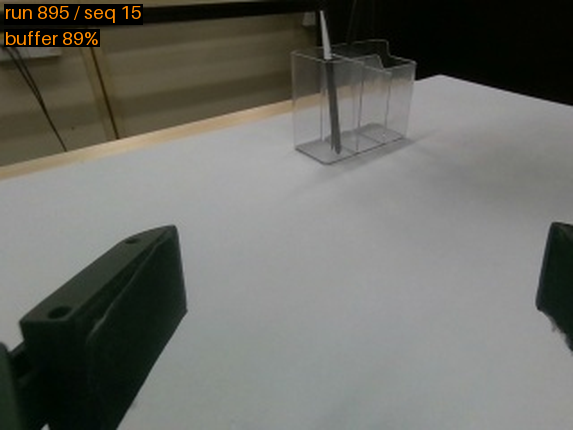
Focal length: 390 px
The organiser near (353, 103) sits 37.1 cm from the camera.
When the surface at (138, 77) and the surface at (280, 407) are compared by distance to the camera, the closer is the surface at (280, 407).
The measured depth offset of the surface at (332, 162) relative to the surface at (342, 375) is 19.8 cm.
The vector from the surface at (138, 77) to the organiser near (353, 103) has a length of 130.6 cm.
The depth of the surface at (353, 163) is 39.2 cm.
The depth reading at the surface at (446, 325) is 21.5 cm.
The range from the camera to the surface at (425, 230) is 29.3 cm.
